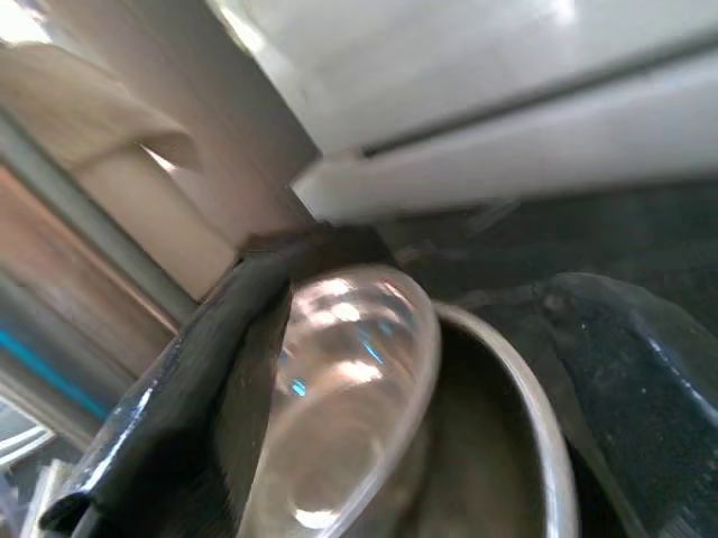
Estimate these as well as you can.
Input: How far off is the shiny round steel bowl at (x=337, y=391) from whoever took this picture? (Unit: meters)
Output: About 0.198 m from the camera.
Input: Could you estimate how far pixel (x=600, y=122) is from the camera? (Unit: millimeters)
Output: Estimated at 259 mm.
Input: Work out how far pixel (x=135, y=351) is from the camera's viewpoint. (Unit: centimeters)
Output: It's roughly 28.0 cm from the lens.
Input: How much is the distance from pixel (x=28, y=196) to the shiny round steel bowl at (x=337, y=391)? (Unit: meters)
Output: About 0.203 m.
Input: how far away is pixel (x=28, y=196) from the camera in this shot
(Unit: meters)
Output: Roughly 0.245 m.
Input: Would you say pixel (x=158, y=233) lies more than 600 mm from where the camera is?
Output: No
